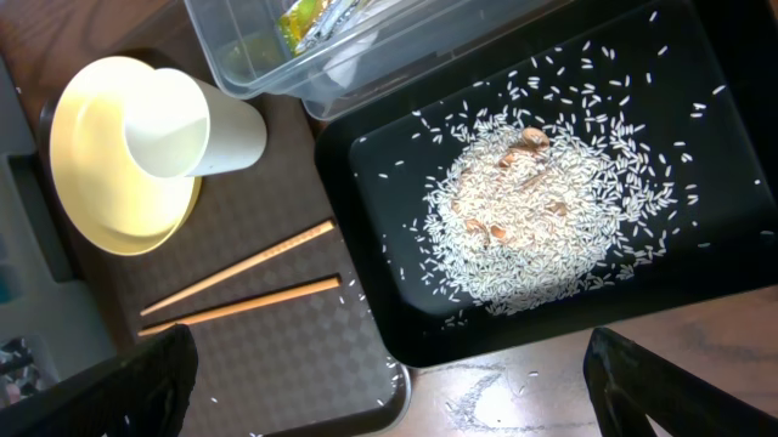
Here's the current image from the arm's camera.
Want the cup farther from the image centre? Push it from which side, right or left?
right
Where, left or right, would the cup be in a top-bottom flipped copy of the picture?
left
